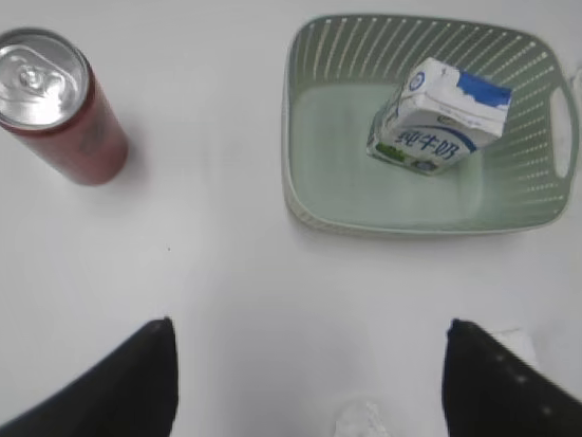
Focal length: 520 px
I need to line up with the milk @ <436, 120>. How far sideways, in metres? 0.091 m right
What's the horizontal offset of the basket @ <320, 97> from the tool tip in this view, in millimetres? 12 mm right
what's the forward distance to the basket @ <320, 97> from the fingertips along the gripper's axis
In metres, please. 0.368 m
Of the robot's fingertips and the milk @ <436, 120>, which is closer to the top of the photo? the milk @ <436, 120>
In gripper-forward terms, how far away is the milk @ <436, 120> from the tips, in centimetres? 26.6 cm
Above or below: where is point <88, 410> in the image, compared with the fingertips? below
